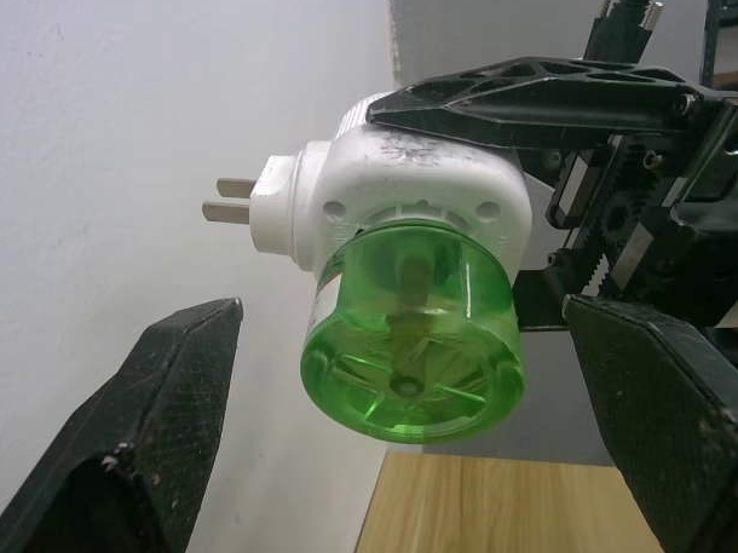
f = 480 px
less depth (the spot at (x=51, y=127) vs the spot at (x=372, y=483)): The spot at (x=51, y=127).
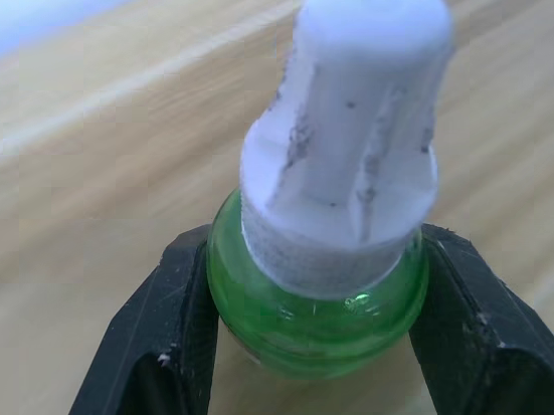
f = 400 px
less depth (the spot at (x=50, y=208) vs the spot at (x=222, y=59)): The spot at (x=50, y=208).
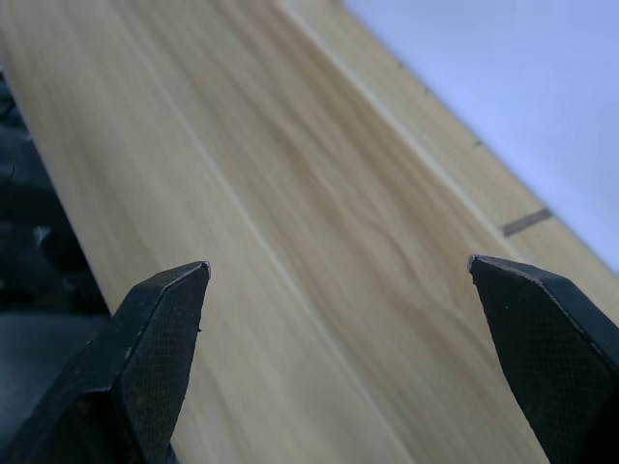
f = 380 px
less depth (the spot at (x=195, y=314) vs the spot at (x=146, y=162)): The spot at (x=195, y=314).
